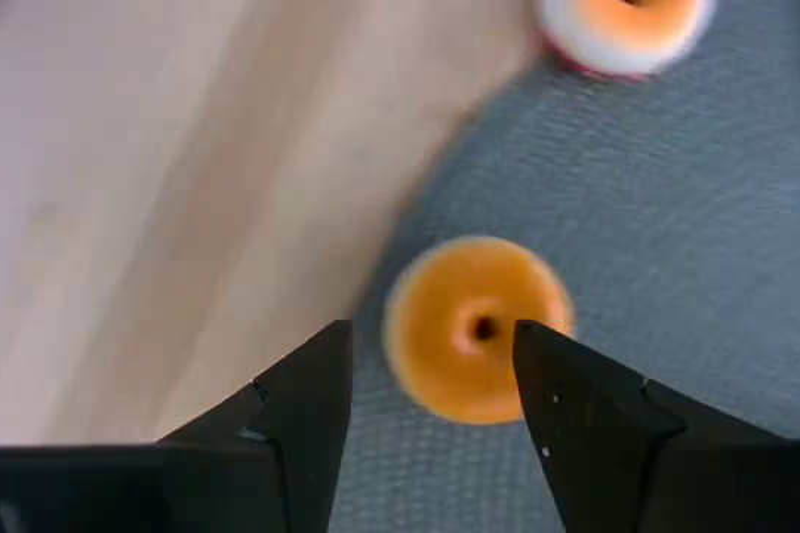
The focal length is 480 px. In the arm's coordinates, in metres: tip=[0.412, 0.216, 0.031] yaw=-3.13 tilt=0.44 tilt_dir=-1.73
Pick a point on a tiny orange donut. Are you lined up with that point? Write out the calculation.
Tiny orange donut: at (477, 329)
Spot straight below the gripper: (433, 339)
Offset right in the image ≈ 0.012 m
Offset up in the image ≈ 0.002 m
Image right, in the arm's axes = (cos(yaw), sin(yaw)) = (cos(-3.13), sin(-3.13)) = (-1.000, -0.012)
Image up, in the arm's axes = (-sin(yaw), cos(yaw)) = (0.012, -1.000)
Move = offset right · image right + offset up · image up = 0.012 · (-1.000, -0.012) + 0.002 · (0.012, -1.000) = (-0.012, -0.002) m
New position = tip + move = (0.412, 0.216) + (-0.012, -0.002) = (0.400, 0.214) m
Length of the move = √((-0.012)² + (-0.002)²) = 0.012 m
Lined up (within 0.02 m)? 0.012 < 0.02, so yes
